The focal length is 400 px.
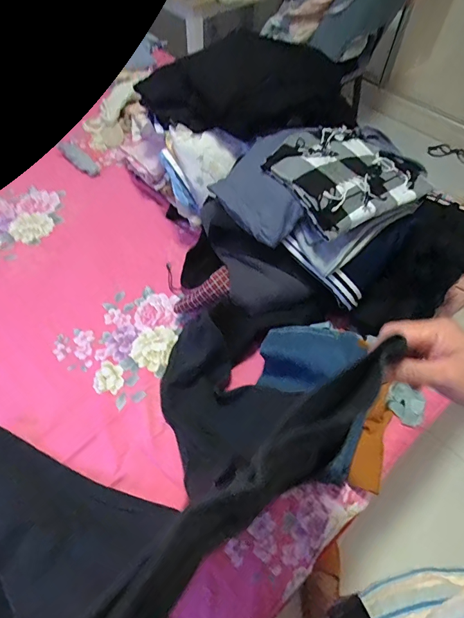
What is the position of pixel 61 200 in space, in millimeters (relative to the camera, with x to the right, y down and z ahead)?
(-524, -332, 1220)

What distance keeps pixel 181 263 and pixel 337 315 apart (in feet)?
1.39

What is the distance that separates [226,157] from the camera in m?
0.95

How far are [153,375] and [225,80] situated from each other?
708 millimetres

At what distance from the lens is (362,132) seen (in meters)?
0.94

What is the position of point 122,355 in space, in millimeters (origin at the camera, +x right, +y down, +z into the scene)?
(-253, 107, 917)

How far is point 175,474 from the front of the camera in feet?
2.49

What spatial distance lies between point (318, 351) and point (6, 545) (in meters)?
0.65

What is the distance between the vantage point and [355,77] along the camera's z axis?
201.5cm

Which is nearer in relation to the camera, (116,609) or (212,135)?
(116,609)

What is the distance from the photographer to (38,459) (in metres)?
0.76

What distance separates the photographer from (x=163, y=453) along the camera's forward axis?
78.5cm

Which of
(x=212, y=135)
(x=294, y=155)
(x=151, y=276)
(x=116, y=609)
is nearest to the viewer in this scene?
(x=116, y=609)

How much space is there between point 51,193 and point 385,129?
196.7 centimetres

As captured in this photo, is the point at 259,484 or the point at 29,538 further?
the point at 29,538

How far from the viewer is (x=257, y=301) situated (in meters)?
0.89

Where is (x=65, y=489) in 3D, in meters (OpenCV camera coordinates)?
(-0.304, 0.330, 0.725)

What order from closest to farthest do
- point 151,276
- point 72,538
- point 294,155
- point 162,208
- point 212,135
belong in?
point 72,538
point 294,155
point 212,135
point 151,276
point 162,208

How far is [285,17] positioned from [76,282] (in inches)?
57.46

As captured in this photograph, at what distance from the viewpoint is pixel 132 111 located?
1362 mm

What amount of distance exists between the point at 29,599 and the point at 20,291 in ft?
2.25

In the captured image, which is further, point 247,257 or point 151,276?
point 151,276

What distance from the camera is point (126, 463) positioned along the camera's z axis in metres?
0.77
